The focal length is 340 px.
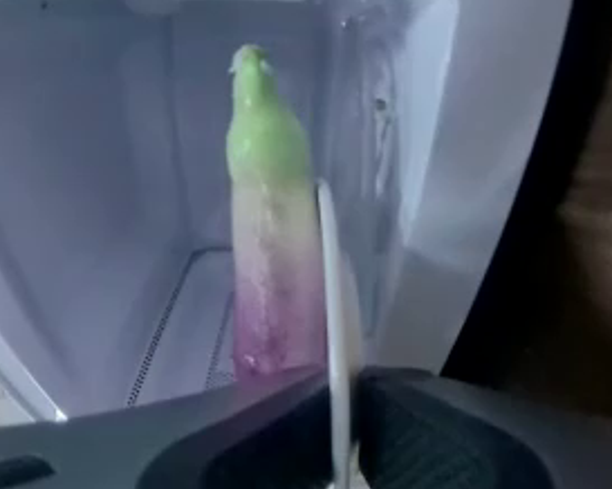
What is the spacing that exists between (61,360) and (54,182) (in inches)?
4.08

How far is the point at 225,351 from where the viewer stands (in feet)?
1.103

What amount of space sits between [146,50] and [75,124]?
11.1 cm

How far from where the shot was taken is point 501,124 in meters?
0.070

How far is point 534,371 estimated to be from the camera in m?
0.097

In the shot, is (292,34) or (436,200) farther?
(292,34)

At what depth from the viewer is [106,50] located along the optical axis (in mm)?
198

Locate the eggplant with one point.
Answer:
(270, 223)

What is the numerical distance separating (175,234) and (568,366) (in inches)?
14.54

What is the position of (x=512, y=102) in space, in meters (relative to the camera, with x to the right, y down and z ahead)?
(0.049, -0.033, 0.067)

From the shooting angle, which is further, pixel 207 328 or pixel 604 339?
pixel 207 328

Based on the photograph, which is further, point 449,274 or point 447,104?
point 449,274

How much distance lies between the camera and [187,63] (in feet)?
0.966

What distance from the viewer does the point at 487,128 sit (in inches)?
2.81

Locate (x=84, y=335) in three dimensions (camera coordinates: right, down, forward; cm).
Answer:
(-14.8, 6.3, 21.1)

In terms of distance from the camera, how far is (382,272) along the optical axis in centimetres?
11.5

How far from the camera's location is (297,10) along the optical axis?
0.268 metres

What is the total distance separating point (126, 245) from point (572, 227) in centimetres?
30.2
